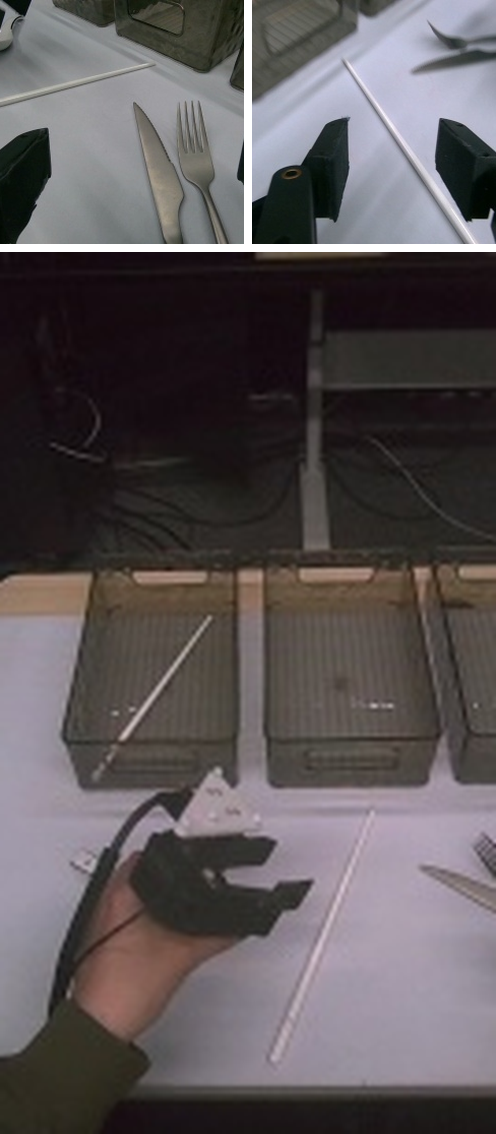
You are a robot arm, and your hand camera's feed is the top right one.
Prompt: Next: the white chopstick located at (x=396, y=137) or the point at (x=317, y=165), which is closer to the camera?
Response: point at (x=317, y=165)

Prompt: How far does the point at (x=441, y=67) lie from the point of view of this shot in millimetres? Digits only.
Response: 240

Prompt: Compute the depth of the point at (x=375, y=93) in camera coordinates. Answer in millimetres. Digits only.
Response: 215

Prompt: distance the white chopstick located at (x=396, y=137) and the point at (x=331, y=221)
Answer in millimetres. Digits only.
Response: 84

Prompt: the depth at the point at (x=359, y=204) in millimetres? Digits only.
Response: 160

